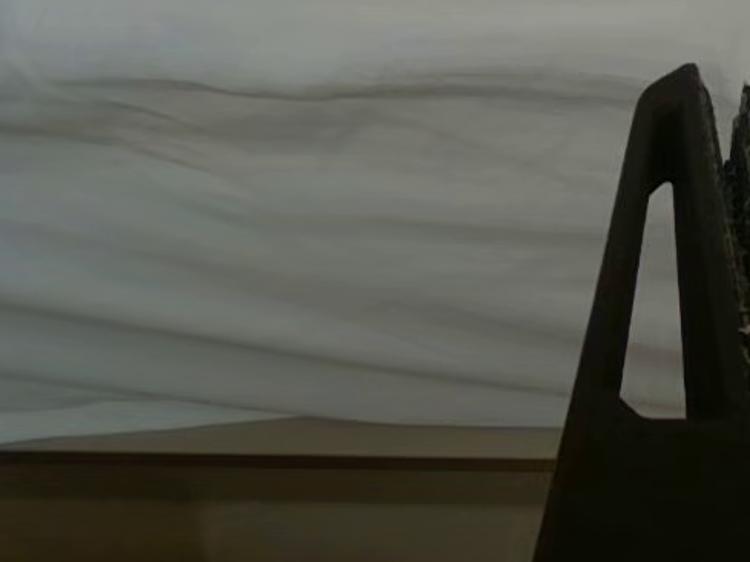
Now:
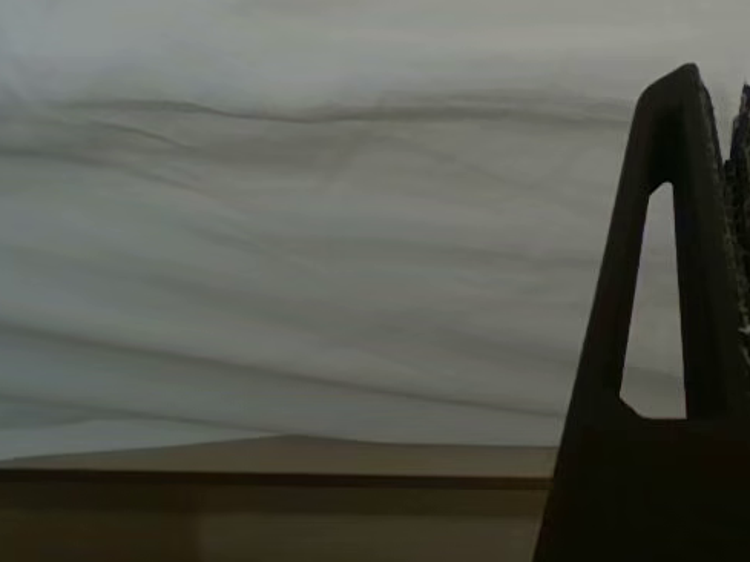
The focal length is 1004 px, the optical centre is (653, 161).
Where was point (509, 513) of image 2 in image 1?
[515, 502]
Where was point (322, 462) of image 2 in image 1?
[324, 444]
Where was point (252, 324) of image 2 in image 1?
[254, 303]
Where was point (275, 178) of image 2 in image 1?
[276, 156]
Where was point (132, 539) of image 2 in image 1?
[136, 527]
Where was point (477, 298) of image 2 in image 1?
[477, 276]
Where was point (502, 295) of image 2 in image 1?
[501, 273]
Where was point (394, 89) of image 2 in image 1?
[394, 67]
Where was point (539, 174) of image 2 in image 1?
[537, 151]
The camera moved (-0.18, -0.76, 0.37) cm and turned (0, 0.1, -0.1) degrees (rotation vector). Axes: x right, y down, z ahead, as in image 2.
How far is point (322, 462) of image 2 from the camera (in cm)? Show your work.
Same point in image 1: (324, 444)
Lens distortion: small
With the camera's turn undone = (324, 444) rotated by (0, -0.1, 0.1) degrees = (322, 444)
Disparity in y = 444 - 462 = -18 px
Pixels from centre = 444 - 161 = 283 px
Depth = (focal length * move down - pixels from centre * move ahead) / disparity = (1004 * (-0.76) - 283 * 0.37) / (-18) = (-763.04 - 104.71) / (-18) = -867.75 / (-18) = 48.2 cm
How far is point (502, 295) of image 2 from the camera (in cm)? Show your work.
Same point in image 1: (501, 273)
Lens distortion: small
With the camera's turn undone = (501, 273) rotated by (0, -0.1, 0.1) degrees = (499, 273)
Disparity in y = 273 - 295 = -22 px
Pixels from centre = 273 - 161 = 112 px
Depth = (focal length * move down - pixels from centre * move ahead) / disparity = (1004 * (-0.76) - 112 * 0.37) / (-22) = (-763.04 - 41.44) / (-22) = -804.48 / (-22) = 36.6 cm
